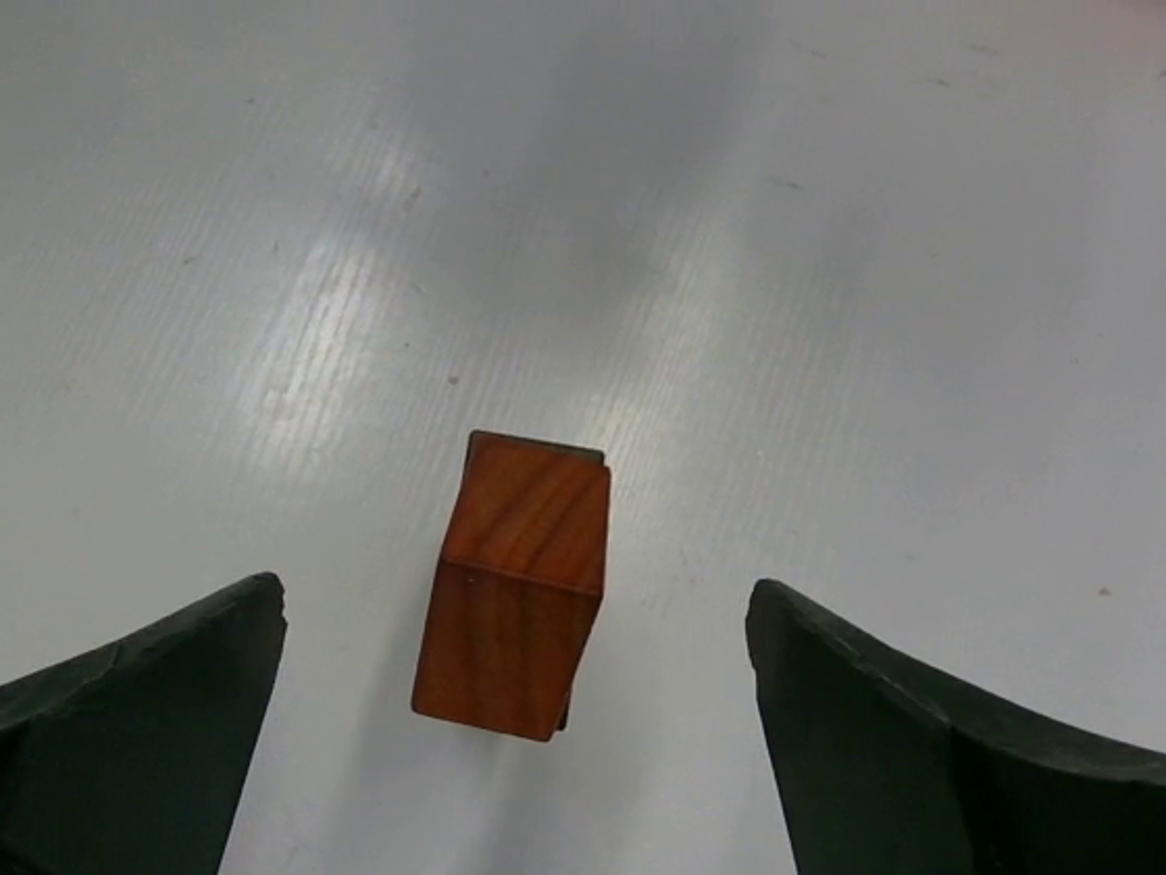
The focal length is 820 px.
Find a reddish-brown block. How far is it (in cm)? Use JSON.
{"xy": [517, 588], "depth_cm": 15.0}
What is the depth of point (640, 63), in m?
0.342
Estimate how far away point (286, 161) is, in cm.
32.4
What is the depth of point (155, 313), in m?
0.311
